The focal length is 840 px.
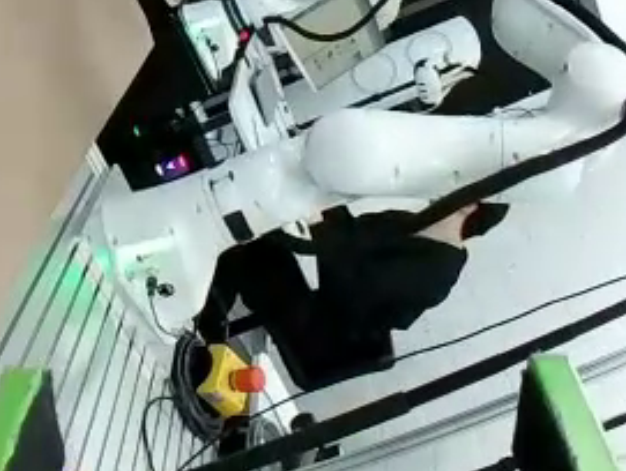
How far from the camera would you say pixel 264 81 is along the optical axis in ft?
9.400

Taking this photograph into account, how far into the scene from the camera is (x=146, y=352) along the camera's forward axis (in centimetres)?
109.4

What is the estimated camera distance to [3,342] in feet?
2.509

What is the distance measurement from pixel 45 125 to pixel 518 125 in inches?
23.76

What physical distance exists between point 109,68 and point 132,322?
13.52 inches

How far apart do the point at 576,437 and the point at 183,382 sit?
3.441 feet

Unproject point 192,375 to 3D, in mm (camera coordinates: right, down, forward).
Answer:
(-169, 200, 1173)

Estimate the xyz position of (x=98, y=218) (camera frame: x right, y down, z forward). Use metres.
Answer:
(-0.279, -0.020, 1.067)

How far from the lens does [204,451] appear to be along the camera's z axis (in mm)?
1139

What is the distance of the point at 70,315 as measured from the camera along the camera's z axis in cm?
92.0

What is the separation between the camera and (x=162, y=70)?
2172 mm

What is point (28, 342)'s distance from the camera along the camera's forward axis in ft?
2.661

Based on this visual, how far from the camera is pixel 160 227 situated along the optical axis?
106.2cm

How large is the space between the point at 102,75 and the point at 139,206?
24.3 centimetres

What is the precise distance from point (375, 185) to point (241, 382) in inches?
14.05

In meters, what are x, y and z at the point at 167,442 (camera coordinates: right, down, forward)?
(-0.185, 0.269, 1.049)

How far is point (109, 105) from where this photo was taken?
0.877m
